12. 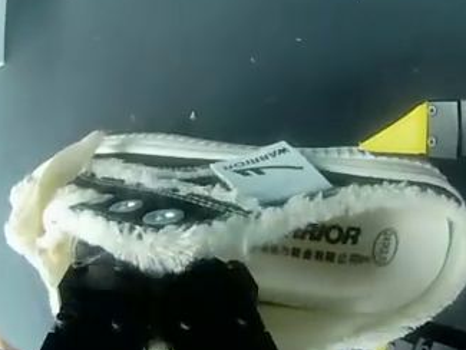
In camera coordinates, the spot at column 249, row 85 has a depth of 6.1 in.
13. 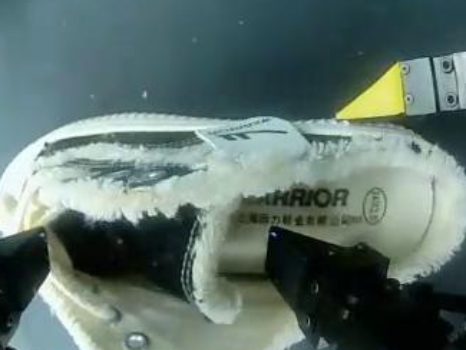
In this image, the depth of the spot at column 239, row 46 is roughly 6.1 in.
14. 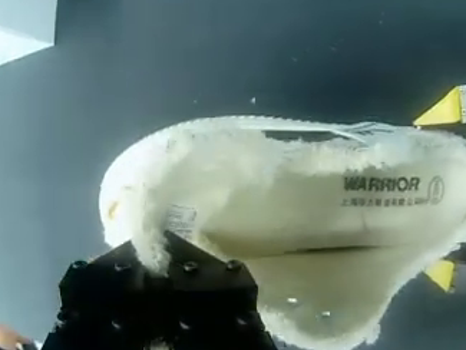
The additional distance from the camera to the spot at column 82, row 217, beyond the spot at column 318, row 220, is 3.5 in.
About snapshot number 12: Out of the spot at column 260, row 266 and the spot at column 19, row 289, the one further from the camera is the spot at column 19, row 289.
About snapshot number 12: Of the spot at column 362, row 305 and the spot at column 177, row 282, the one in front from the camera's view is the spot at column 177, row 282.
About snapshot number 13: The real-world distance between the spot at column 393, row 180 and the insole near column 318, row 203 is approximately 1.5 in.
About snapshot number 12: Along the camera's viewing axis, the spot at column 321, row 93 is 5.8 in out.
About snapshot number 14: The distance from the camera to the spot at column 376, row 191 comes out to 6.7 in.
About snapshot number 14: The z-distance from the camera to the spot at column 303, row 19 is 7.6 in.
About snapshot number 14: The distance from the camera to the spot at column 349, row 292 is 5.4 in.
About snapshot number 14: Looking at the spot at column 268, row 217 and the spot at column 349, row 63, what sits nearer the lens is the spot at column 268, row 217.
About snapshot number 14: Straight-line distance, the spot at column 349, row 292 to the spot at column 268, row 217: 2.4 in.
